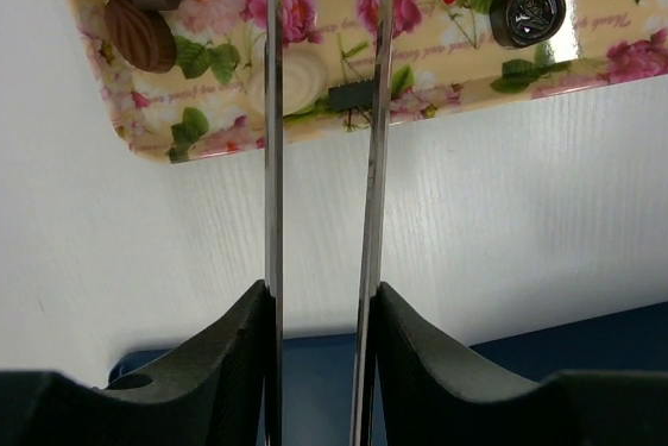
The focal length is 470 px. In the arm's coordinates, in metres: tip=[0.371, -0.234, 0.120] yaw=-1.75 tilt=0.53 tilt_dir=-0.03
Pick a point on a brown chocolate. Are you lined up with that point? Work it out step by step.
Brown chocolate: pixel (142, 36)
Spot straight below the gripper: (340, 205)
Error right in the picture ≈ -0.087 m
Error up in the picture ≈ 0.081 m
Picture right, in the arm's axes = (cos(yaw), sin(yaw)) = (cos(-1.75), sin(-1.75)) = (-0.178, -0.984)
Picture up, in the arm's axes = (-sin(yaw), cos(yaw)) = (0.984, -0.178)
Move = error right × picture right + error up × picture up = -0.087 × (-0.178, -0.984) + 0.081 × (0.984, -0.178) = (0.095, 0.071) m
Target = tip + move = (0.371, -0.234) + (0.095, 0.071) = (0.466, -0.163) m
Length of the move = √(0.095² + 0.071²) = 0.119 m
Lined up (within 0.02 m)? 0.119 ≥ 0.02, so no
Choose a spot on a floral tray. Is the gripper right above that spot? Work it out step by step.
Floral tray: pixel (189, 113)
Spot straight below the gripper: (340, 205)
Error right in the picture ≈ -0.075 m
Error up in the picture ≈ 0.046 m
Picture right, in the arm's axes = (cos(yaw), sin(yaw)) = (cos(-1.75), sin(-1.75)) = (-0.178, -0.984)
Picture up, in the arm's axes = (-sin(yaw), cos(yaw)) = (0.984, -0.178)
Move = error right × picture right + error up × picture up = -0.075 × (-0.178, -0.984) + 0.046 × (0.984, -0.178) = (0.059, 0.066) m
Target = tip + move = (0.371, -0.234) + (0.059, 0.066) = (0.430, -0.168) m
Length of the move = √(0.059² + 0.066²) = 0.089 m
Lined up (within 0.02 m)? 0.089 ≥ 0.02, so no
